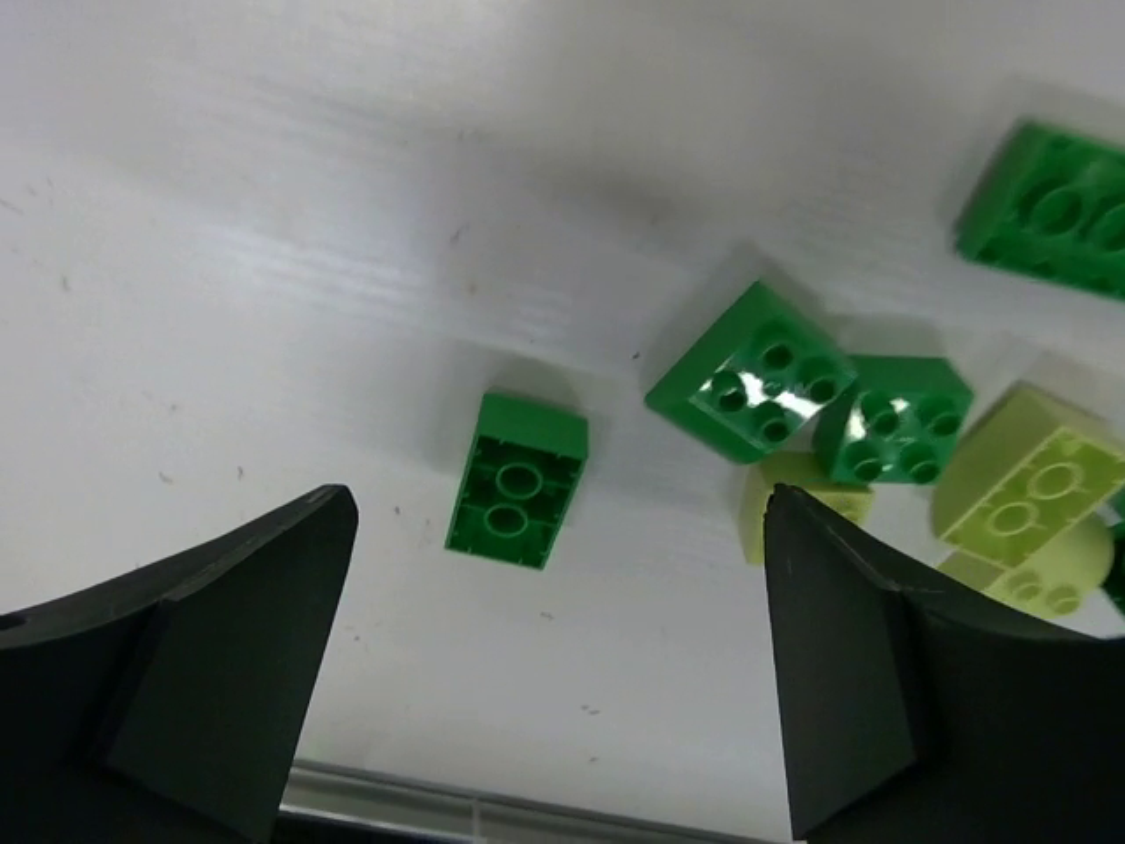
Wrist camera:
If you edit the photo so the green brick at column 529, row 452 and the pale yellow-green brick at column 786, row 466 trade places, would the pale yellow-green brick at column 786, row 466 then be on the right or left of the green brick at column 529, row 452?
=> left
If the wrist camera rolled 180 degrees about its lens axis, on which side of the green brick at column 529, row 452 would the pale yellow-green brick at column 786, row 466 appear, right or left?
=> left
